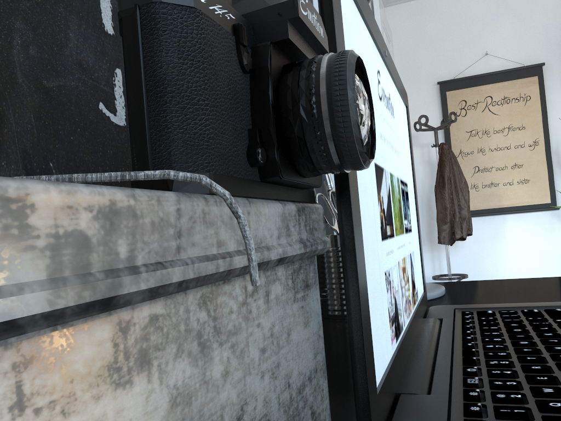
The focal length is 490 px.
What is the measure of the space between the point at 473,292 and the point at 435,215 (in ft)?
10.9

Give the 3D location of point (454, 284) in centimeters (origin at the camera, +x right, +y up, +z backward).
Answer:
(36, -14, -100)

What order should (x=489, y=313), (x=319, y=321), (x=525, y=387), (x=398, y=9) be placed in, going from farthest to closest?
(x=398, y=9), (x=489, y=313), (x=525, y=387), (x=319, y=321)

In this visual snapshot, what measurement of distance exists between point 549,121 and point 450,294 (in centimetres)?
349

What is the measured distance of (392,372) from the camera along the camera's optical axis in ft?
1.07

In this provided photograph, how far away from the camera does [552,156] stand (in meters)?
3.75

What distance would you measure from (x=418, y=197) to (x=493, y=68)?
1.17m

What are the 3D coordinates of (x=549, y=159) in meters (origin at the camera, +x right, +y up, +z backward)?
(2.07, 0.46, -3.73)

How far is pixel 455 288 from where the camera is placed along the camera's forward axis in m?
0.95

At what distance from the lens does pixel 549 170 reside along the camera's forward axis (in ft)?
12.2

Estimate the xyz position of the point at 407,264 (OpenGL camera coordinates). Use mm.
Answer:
(128, -46, -491)

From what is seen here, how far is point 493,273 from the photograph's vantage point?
3.90 metres

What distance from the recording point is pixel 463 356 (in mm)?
420

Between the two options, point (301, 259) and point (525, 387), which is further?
point (525, 387)

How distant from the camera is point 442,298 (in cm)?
85

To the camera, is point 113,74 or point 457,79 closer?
point 113,74

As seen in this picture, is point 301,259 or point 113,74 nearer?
point 301,259

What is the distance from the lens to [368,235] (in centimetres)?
30

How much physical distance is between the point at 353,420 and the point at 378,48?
30 centimetres

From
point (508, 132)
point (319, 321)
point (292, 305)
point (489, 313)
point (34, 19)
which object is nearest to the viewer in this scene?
point (292, 305)

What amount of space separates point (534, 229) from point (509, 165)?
21.0 inches

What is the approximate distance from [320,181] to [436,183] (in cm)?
354

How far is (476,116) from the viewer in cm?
390
